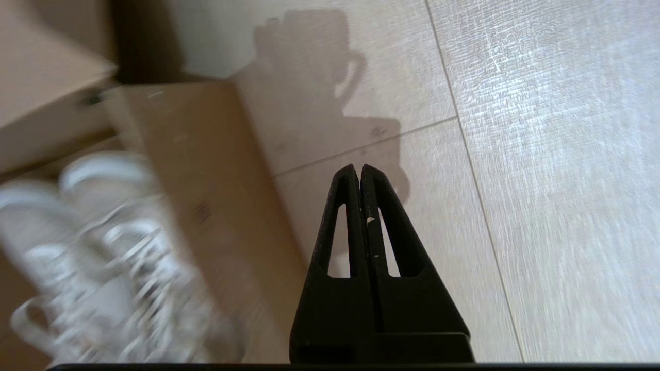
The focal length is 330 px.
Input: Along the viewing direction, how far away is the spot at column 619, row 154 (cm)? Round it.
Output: Roughly 23 cm.
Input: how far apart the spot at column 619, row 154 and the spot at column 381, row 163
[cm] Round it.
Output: Roughly 17 cm.
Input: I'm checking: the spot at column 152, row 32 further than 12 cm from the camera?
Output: Yes.
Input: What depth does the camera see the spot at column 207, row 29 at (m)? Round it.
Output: Roughly 0.27 m.
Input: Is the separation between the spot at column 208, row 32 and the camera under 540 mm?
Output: Yes.
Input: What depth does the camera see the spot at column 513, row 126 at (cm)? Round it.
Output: Roughly 24 cm.
